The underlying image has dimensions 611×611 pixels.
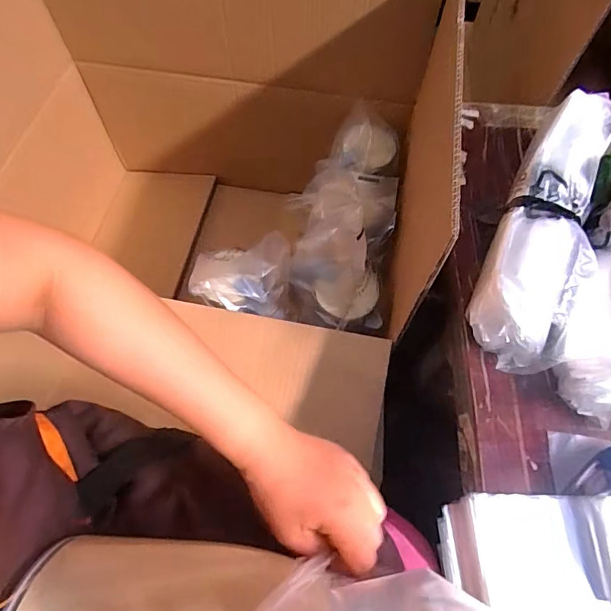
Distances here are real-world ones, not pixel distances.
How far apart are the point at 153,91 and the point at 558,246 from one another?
0.81m

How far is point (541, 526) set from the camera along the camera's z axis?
349mm

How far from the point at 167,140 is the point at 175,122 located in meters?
0.06

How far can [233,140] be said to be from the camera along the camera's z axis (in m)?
0.96

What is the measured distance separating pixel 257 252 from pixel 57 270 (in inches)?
12.70

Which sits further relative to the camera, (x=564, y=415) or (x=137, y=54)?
(x=137, y=54)

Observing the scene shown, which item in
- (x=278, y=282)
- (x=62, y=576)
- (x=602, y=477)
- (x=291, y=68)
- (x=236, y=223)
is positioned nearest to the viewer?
(x=62, y=576)

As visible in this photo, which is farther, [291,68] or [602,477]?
[291,68]

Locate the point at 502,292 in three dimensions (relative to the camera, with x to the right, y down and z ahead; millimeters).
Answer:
(168, -11, 383)

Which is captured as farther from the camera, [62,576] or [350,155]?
[350,155]

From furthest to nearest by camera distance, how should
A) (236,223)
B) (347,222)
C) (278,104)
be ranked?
1. (236,223)
2. (278,104)
3. (347,222)

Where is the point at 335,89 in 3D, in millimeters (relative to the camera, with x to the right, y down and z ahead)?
(54, -389, 812)

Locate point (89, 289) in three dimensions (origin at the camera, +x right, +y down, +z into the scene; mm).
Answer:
(-151, -11, 310)

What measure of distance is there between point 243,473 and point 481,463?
0.667 feet

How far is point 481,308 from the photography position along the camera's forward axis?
397mm

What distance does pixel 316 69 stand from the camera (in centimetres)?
76.6

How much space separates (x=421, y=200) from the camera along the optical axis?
0.87 m

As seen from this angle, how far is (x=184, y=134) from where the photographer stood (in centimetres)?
98.2

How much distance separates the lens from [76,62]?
0.89 meters

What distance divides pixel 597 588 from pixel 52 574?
0.38 metres

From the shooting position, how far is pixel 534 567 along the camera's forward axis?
0.34 meters

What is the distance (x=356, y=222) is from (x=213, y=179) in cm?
59.9

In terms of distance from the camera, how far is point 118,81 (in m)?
0.90
